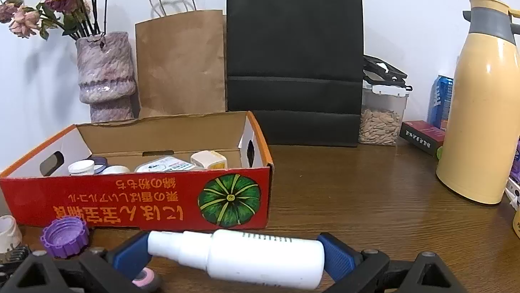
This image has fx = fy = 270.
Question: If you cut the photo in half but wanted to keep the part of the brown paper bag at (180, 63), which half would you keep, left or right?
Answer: Left.

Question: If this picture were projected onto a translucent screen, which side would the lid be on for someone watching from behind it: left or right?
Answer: Right.

